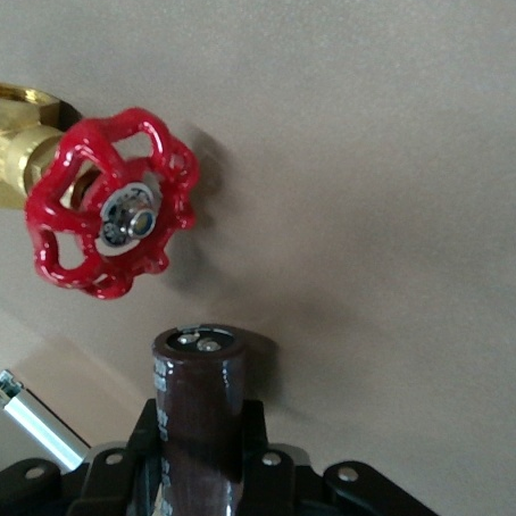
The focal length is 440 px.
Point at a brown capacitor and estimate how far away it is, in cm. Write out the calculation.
Pixel: (198, 359)
Opposite edges: (159, 429), (240, 429)
Size in the image = 240 - 159 = 81 px
True size: about 2.5 cm
Depth = focal length * true size / size in the image = 440 * 2.5 / 81 = 13.6 cm
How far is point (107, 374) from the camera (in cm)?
18.1
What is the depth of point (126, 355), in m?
0.173
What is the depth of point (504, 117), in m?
0.101
